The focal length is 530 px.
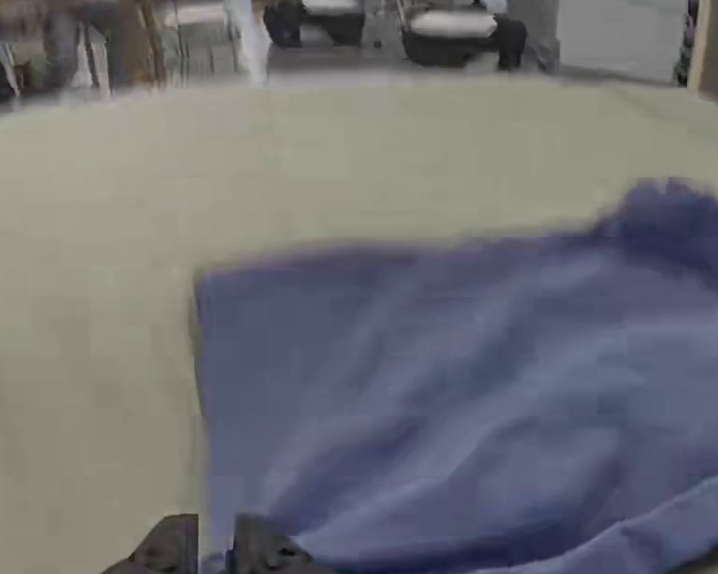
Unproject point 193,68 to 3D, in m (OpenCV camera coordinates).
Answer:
(-0.882, -1.256, 2.753)

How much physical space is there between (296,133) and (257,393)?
496mm

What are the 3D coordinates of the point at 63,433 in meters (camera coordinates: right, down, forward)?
(-0.178, 0.092, 0.282)

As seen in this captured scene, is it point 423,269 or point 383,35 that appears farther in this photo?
point 383,35

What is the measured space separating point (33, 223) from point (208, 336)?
0.976 ft

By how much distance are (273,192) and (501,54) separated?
2.735m

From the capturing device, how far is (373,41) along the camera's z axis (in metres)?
3.550

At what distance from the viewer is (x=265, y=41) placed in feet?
12.026

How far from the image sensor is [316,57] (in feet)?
10.586

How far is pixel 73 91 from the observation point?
220.9 cm

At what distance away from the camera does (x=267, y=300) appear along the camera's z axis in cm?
39.0

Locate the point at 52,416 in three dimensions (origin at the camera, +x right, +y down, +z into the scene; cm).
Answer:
(-19.2, 8.5, 29.2)

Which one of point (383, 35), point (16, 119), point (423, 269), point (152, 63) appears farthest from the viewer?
point (383, 35)

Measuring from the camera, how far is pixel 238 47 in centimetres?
351.3

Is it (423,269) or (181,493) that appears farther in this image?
(423,269)

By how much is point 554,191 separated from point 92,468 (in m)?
0.562

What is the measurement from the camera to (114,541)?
0.758 ft

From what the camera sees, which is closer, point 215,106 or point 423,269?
point 423,269

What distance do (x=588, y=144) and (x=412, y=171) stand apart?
1.103 feet

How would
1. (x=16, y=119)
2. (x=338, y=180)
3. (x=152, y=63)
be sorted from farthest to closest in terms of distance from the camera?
(x=152, y=63) > (x=16, y=119) > (x=338, y=180)

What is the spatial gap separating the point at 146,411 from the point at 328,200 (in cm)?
31.6

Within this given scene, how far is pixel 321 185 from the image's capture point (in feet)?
1.917

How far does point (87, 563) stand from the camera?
0.715ft
